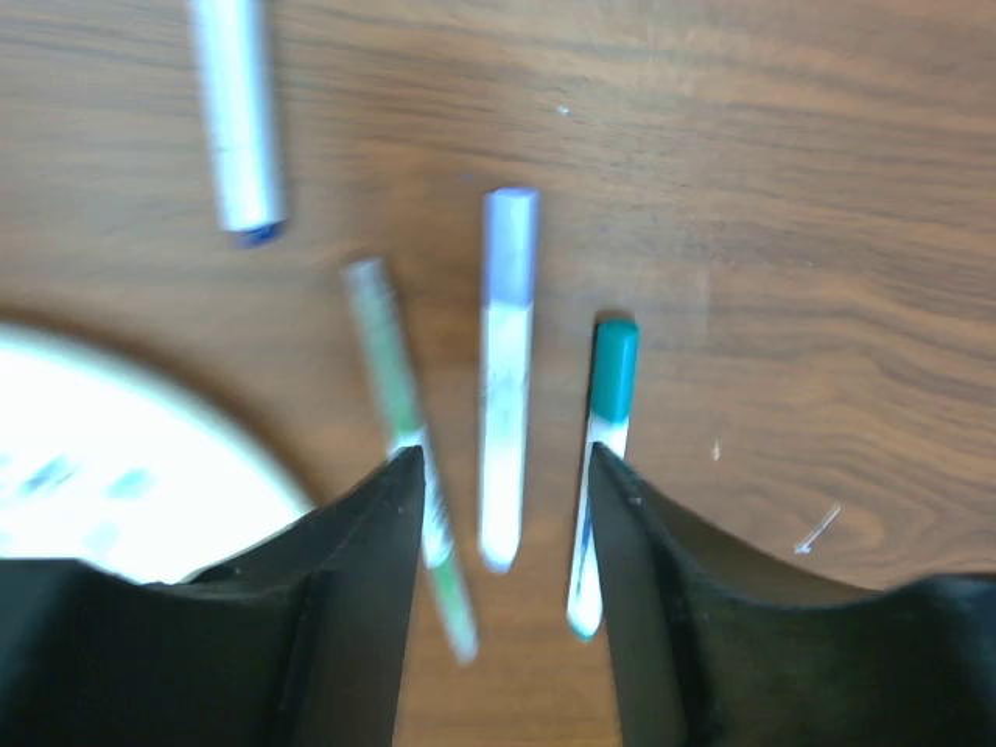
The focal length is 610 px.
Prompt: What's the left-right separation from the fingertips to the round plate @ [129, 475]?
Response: Left: 11 cm.

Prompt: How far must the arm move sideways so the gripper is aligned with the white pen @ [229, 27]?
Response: Left: 6 cm.

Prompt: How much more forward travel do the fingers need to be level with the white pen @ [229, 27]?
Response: 7 cm.

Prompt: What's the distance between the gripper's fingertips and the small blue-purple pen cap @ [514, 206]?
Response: 6 cm.

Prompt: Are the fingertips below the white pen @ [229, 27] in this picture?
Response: Yes.

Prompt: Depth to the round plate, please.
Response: 18 cm.

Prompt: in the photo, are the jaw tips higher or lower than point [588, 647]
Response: Higher.

